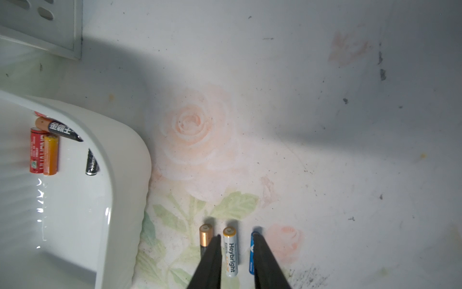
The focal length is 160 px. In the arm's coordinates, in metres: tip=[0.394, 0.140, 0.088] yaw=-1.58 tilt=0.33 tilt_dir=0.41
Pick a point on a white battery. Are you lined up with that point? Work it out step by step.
White battery: pixel (231, 250)
Spot straight below the gripper: (242, 188)
Error right in the image ≈ -0.010 m
Error up in the image ≈ -0.060 m
Image right, in the arm's axes = (cos(yaw), sin(yaw)) = (cos(-1.58), sin(-1.58)) = (-0.009, -1.000)
Image up, in the arm's axes = (-sin(yaw), cos(yaw)) = (1.000, -0.009)
Move = error right · image right + error up · image up = -0.010 · (-0.009, -1.000) + (-0.060) · (1.000, -0.009) = (-0.060, 0.011) m
Target = tip + move = (0.394, 0.140) + (-0.060, 0.011) = (0.334, 0.151) m
Distance to move = √((-0.060)² + 0.011²) = 0.061 m
Lined up (within 0.02 m)? 0.061 ≥ 0.02, so no
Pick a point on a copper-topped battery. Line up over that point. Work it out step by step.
Copper-topped battery: pixel (205, 237)
Spot straight below the gripper: (242, 188)
Error right in the image ≈ -0.039 m
Error up in the image ≈ -0.050 m
Image right, in the arm's axes = (cos(yaw), sin(yaw)) = (cos(-1.58), sin(-1.58)) = (-0.009, -1.000)
Image up, in the arm's axes = (-sin(yaw), cos(yaw)) = (1.000, -0.009)
Move = error right · image right + error up · image up = -0.039 · (-0.009, -1.000) + (-0.050) · (1.000, -0.009) = (-0.050, 0.039) m
Target = tip + move = (0.394, 0.140) + (-0.050, 0.039) = (0.344, 0.179) m
Distance to move = √((-0.050)² + 0.039²) = 0.063 m
Lined up to begin with (within 0.02 m)? 0.063 ≥ 0.02, so no
